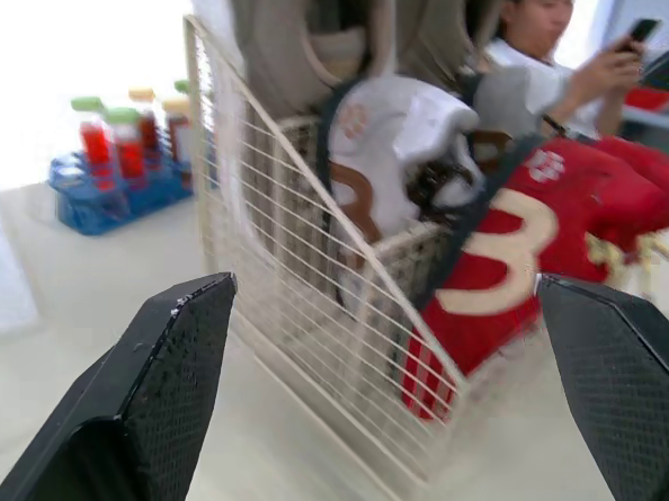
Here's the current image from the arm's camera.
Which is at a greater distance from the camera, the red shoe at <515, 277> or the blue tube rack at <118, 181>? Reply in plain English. I think the blue tube rack.
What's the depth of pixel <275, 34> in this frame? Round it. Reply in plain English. Estimated at 8 inches.
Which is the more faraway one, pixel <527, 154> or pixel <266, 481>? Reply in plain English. Pixel <266, 481> is the more distant one.
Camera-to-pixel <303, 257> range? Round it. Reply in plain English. Maybe 11 inches.
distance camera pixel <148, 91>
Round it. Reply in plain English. Looks like 21 inches.
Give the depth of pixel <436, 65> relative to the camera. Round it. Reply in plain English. Close to 12 inches.
